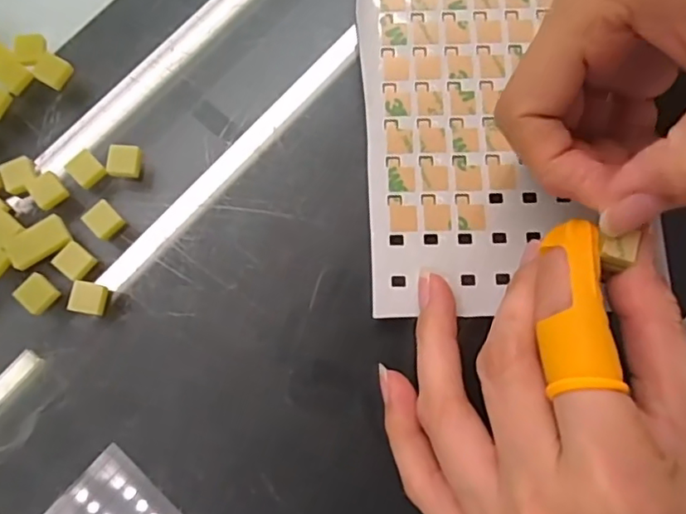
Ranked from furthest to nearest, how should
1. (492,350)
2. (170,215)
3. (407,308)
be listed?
(170,215)
(407,308)
(492,350)

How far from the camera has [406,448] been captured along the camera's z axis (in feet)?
0.578

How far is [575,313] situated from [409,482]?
70 millimetres

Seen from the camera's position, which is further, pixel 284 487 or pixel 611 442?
pixel 284 487

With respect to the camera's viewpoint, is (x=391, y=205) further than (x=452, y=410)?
Yes

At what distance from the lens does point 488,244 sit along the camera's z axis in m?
0.202

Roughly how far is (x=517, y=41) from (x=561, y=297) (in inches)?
4.38

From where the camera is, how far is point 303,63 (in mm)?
1018

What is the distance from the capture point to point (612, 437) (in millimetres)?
138

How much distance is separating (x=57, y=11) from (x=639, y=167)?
1.148 m

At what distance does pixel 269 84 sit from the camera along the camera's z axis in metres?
1.015

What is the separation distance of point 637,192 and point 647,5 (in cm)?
4.7

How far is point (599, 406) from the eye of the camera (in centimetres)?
14.2

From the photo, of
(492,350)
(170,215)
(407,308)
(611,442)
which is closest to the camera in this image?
(611,442)

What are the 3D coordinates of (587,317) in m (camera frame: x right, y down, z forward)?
(0.064, 0.016, 0.153)

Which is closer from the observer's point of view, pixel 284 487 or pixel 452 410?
pixel 452 410

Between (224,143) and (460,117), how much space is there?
0.864m

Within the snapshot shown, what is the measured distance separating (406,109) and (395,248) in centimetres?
5.3

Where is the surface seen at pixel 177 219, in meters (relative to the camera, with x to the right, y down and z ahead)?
(-0.242, -0.055, 0.827)

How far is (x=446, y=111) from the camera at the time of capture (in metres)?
0.212

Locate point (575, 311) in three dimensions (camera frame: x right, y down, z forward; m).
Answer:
(0.061, 0.014, 0.154)

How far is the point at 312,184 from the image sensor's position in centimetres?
87.0

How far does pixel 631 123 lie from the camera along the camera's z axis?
8.04 inches
